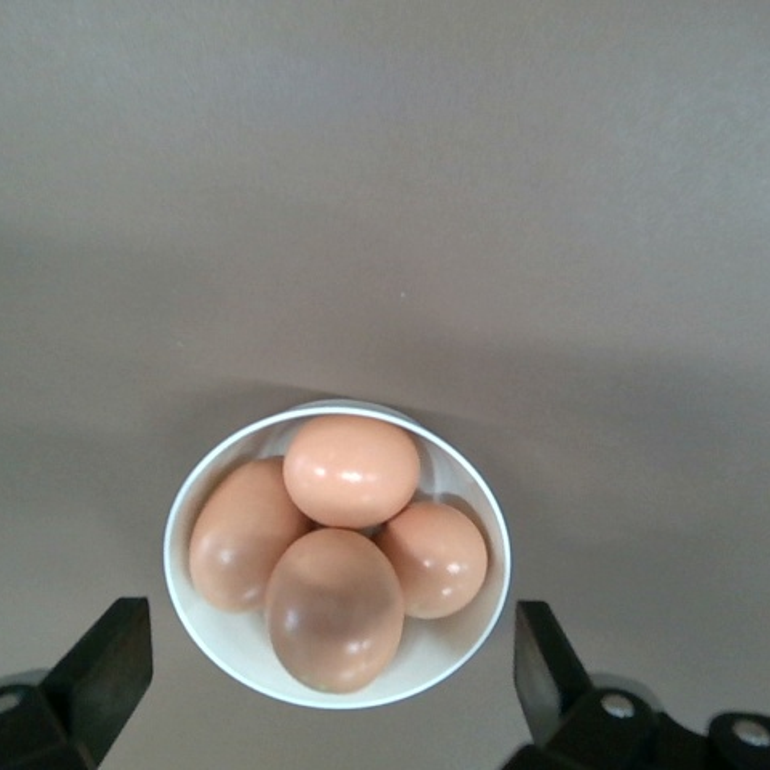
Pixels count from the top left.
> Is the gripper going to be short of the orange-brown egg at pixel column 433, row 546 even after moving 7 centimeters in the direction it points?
no
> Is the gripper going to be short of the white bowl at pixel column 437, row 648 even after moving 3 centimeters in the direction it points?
yes
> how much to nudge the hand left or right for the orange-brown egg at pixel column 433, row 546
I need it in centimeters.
3.0 centimeters right
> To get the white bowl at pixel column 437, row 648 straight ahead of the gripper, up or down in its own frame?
down
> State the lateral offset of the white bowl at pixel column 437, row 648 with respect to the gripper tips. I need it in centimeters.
3.3 centimeters right
